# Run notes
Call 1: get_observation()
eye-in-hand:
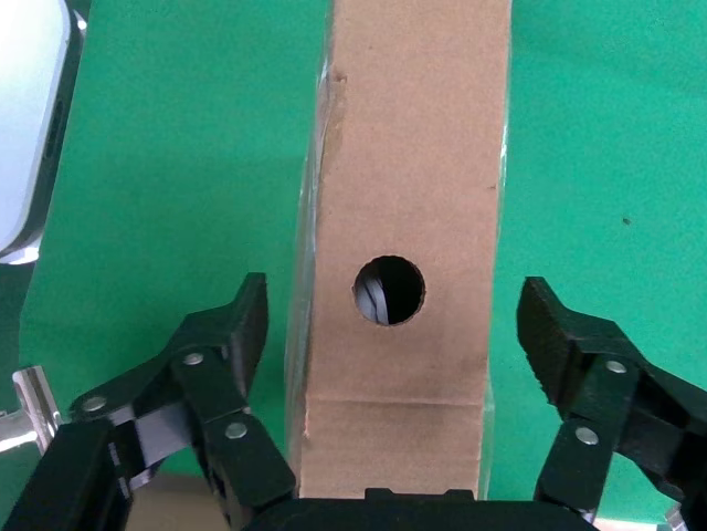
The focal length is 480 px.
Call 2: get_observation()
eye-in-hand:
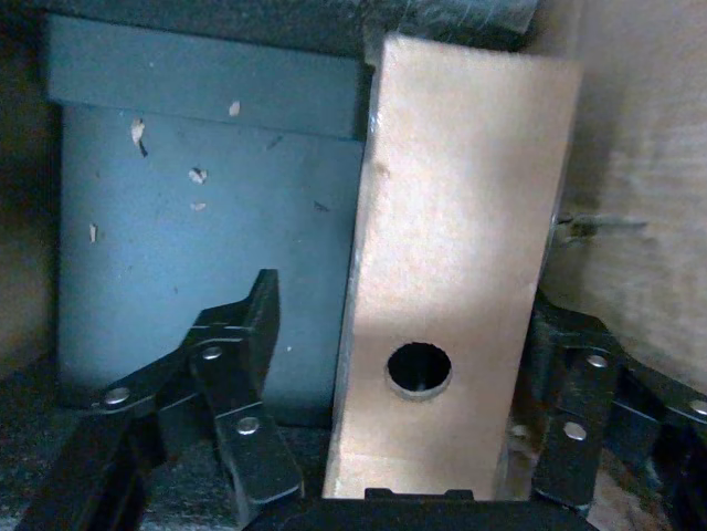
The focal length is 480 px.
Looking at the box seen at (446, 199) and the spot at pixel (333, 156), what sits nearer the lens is the box seen at (446, 199).
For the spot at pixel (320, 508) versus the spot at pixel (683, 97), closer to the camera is the spot at pixel (320, 508).
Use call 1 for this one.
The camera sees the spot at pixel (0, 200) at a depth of thirty-six centimetres.
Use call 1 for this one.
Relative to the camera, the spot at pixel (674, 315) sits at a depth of forty centimetres.
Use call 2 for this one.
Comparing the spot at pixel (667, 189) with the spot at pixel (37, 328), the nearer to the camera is the spot at pixel (667, 189).
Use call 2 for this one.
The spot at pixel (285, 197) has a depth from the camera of twenty-four centimetres.
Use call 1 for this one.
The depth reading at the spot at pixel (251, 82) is thirty-eight centimetres.
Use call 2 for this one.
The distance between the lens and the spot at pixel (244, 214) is twenty-four centimetres.
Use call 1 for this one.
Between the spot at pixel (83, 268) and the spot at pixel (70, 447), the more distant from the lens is the spot at pixel (83, 268).
